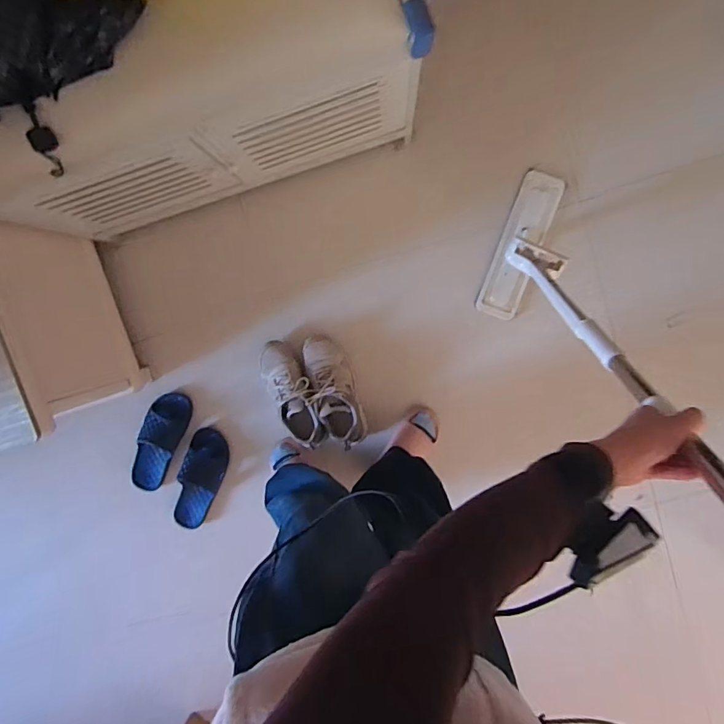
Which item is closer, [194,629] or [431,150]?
[431,150]

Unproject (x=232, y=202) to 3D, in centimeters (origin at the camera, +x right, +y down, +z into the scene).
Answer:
(-32.0, -39.4, 117.3)

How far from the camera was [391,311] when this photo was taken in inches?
53.96

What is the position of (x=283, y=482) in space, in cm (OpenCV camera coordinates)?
(-17.6, 26.8, 105.7)

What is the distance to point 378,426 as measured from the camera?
4.702 ft

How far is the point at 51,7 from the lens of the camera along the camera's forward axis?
2.241 ft

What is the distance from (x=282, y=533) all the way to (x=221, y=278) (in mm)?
719

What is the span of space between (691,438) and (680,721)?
1.372 m

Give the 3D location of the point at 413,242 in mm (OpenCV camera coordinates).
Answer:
(143, -328, 1302)

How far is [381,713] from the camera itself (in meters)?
0.233

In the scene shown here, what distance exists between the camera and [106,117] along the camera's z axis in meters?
0.911

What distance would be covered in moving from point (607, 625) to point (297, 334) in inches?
48.63

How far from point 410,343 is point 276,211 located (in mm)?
520

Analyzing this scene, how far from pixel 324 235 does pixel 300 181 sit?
0.149 m

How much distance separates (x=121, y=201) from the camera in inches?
40.71

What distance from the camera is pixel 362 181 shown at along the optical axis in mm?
1218

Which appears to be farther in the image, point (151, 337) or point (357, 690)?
point (151, 337)

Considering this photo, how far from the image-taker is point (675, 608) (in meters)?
1.272

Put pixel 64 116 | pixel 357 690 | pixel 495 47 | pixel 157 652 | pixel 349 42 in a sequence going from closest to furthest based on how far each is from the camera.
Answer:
pixel 357 690
pixel 64 116
pixel 349 42
pixel 495 47
pixel 157 652

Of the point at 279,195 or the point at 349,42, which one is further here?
the point at 279,195

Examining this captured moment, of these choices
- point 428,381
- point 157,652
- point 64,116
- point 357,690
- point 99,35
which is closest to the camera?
point 357,690

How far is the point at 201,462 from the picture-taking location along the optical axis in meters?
1.215

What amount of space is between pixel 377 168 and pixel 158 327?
2.260 feet
